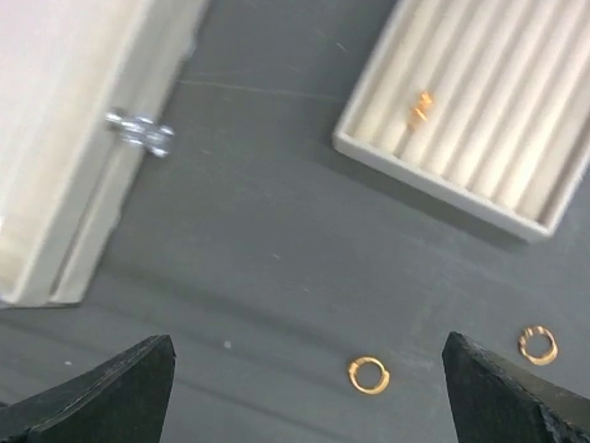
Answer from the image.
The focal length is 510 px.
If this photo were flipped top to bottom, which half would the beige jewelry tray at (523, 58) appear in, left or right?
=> right
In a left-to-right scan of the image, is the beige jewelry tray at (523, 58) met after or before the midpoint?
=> after
